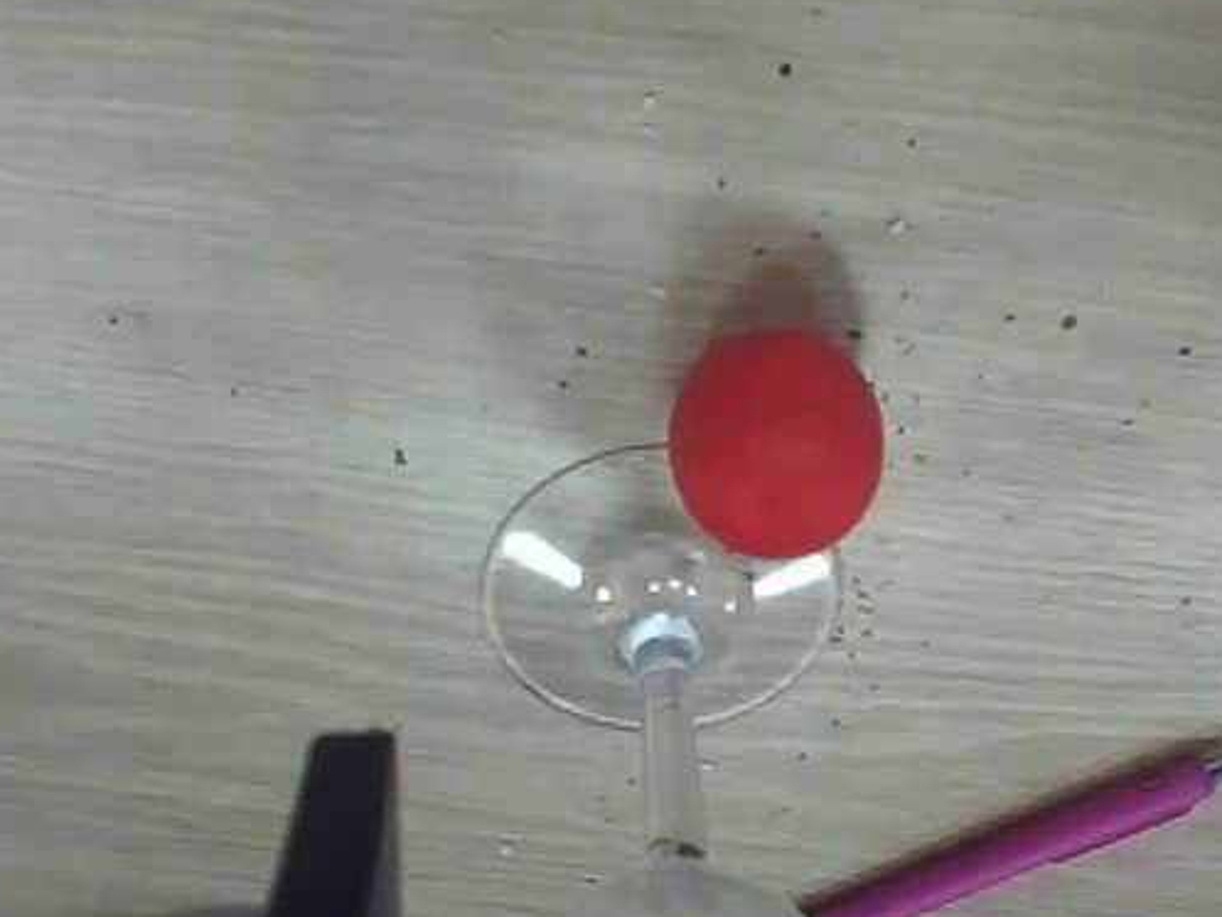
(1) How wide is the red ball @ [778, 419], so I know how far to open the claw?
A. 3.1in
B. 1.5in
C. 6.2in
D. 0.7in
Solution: B.
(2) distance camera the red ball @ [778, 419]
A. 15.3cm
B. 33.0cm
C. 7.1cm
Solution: B.
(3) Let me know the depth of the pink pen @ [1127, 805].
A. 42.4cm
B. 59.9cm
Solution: A.
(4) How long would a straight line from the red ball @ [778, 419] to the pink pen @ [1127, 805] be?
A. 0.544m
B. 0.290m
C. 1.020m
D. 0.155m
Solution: D.
